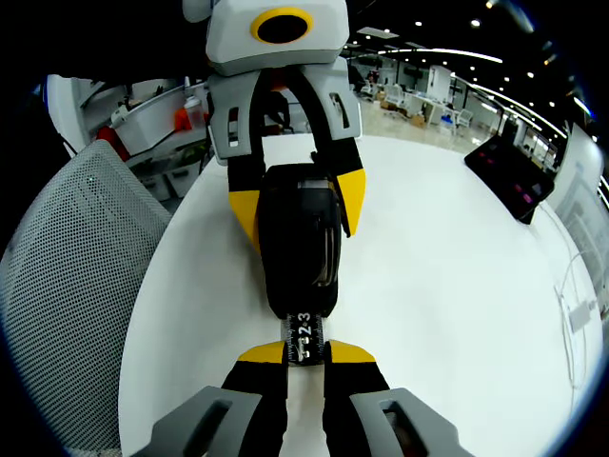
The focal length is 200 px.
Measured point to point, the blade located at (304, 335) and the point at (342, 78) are 163 millimeters apart.
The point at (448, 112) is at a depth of 2607 millimeters.
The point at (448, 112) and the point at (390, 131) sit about 1973 millimeters from each other.
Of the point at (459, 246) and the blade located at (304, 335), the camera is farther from the point at (459, 246).
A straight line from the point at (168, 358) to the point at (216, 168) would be 290 millimeters long.
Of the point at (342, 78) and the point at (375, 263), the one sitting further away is the point at (375, 263).
